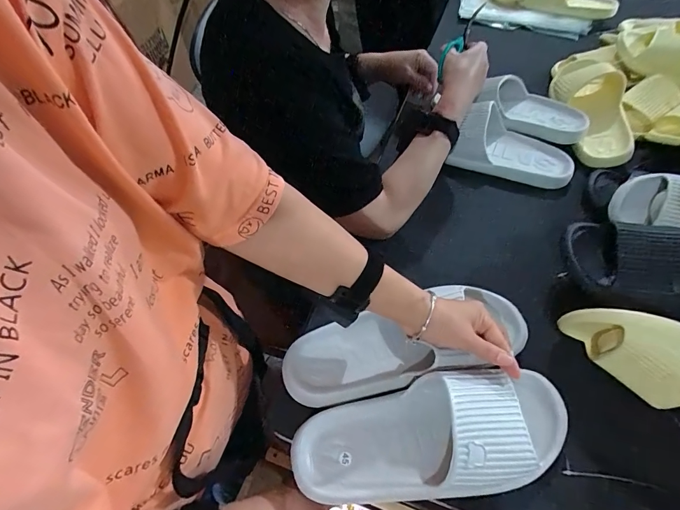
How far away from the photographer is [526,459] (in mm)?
367

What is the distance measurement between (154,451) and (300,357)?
0.193 m

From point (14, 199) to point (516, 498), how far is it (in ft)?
1.550

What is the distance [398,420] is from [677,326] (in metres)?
0.293

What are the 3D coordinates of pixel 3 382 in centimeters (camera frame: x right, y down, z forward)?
(-15.1, 5.7, 16.7)

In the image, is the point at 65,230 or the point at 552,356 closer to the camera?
the point at 65,230

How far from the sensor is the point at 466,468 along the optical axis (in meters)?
0.350

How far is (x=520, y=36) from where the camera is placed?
97.5 cm

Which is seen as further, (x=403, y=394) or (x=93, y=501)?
(x=403, y=394)

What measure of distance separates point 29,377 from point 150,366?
76 millimetres

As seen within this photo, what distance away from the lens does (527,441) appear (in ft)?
1.223

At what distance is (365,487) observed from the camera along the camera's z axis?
0.370 meters

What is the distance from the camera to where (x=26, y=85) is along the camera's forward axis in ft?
0.585

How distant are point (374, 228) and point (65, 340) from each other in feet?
1.286

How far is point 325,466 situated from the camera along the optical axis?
0.386m

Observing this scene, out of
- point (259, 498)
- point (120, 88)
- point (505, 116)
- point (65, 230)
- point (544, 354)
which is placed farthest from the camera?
point (505, 116)

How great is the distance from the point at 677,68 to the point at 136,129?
3.115 ft

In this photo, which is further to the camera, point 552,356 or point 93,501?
point 552,356

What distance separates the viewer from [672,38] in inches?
28.20

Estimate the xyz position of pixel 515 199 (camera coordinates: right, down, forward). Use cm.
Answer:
(29.2, -9.2, 62.1)

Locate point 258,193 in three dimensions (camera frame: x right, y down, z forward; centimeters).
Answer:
(-6.5, -4.9, 29.8)

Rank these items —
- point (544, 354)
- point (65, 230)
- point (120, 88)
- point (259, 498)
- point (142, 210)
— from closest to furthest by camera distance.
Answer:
point (65, 230) < point (120, 88) < point (142, 210) < point (259, 498) < point (544, 354)

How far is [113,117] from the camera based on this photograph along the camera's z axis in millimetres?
209
